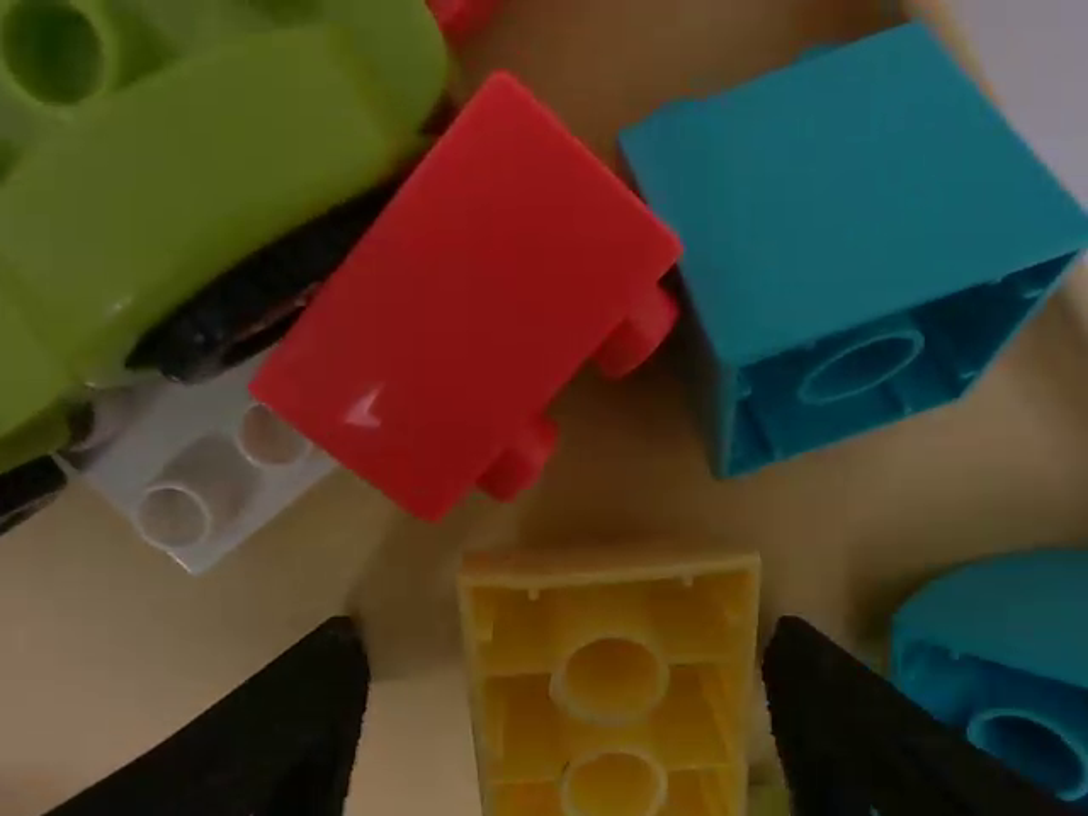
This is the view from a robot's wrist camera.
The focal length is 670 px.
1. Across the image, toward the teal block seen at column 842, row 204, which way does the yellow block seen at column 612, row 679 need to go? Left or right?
right
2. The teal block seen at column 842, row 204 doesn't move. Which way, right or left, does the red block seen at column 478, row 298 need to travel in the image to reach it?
right
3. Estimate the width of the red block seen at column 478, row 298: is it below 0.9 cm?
nope
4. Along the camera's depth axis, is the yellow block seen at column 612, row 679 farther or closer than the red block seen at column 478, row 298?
farther
